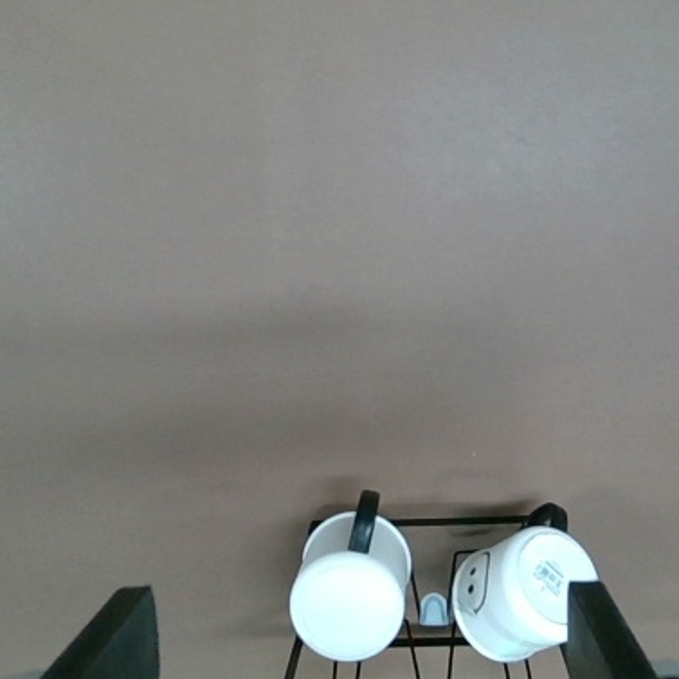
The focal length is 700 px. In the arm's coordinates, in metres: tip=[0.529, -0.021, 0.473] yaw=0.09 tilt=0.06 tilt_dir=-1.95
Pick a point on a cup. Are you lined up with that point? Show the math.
Cup: at (346, 600)
Going straight down, the gripper lands at: (406, 319)
Gap right in the picture: about -0.042 m
Gap up in the picture: about -0.186 m
Picture right, in the arm's axes = (cos(yaw), sin(yaw)) = (cos(0.09), sin(0.09)) = (0.996, 0.090)
Picture up, in the arm's axes = (-sin(yaw), cos(yaw)) = (-0.090, 0.996)
Move = gap right * picture right + gap up * picture up = -0.042 * (0.996, 0.090) + (-0.186) * (-0.090, 0.996) = (-0.025, -0.189) m
New position = tip + move = (0.529, -0.021) + (-0.025, -0.189) = (0.504, -0.210) m
Length of the move = sqrt((-0.025)^2 + (-0.189)^2) = 0.191 m
Lined up (within 0.02 m)? 0.191 >= 0.02, so no
